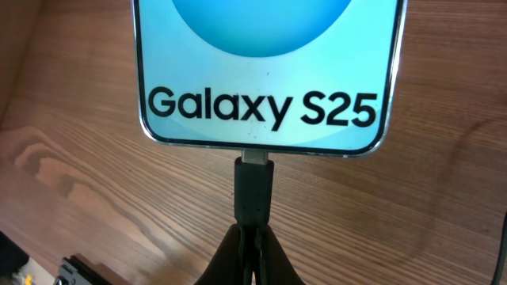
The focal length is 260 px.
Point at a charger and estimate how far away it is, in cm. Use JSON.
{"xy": [253, 186], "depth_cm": 8.8}
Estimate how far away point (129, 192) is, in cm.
43.1
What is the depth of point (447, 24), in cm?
28.6
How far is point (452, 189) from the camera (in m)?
0.26
